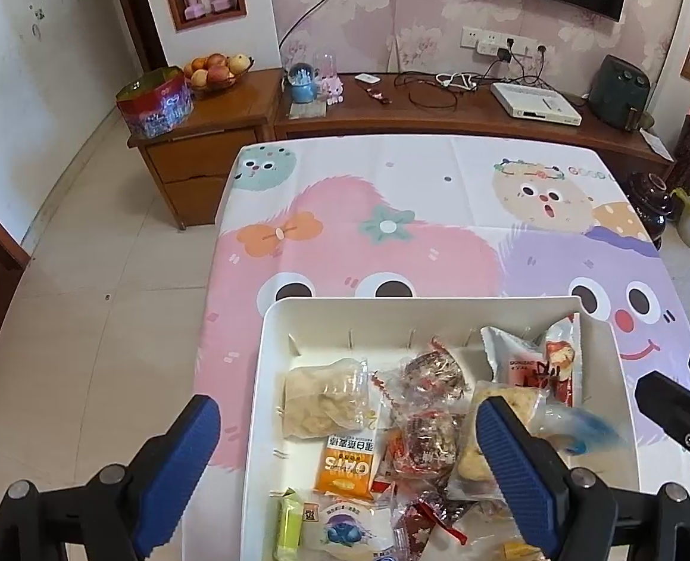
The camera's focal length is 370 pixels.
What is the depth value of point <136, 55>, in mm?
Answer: roughly 2206 millimetres
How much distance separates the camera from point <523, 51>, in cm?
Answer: roughly 119.4 centimetres
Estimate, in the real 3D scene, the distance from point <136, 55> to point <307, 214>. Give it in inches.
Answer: roughly 117.0 inches
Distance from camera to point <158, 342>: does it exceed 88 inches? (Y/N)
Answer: N
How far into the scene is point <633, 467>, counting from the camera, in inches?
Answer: roughly 7.8 inches
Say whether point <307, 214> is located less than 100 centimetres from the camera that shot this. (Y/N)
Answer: Y
